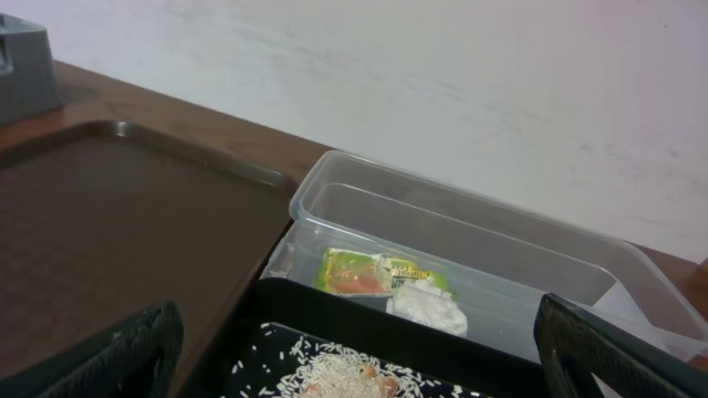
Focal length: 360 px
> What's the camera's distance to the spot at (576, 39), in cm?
Estimated at 49.3cm.
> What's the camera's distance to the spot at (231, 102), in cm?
Estimated at 62.1cm.
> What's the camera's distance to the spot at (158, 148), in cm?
Estimated at 46.5cm.
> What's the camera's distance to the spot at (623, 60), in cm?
Estimated at 49.5cm.
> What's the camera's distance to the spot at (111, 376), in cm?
Estimated at 7.2cm.
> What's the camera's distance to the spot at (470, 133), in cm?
Estimated at 57.5cm.
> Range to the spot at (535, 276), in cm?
I'd estimate 37.6cm.
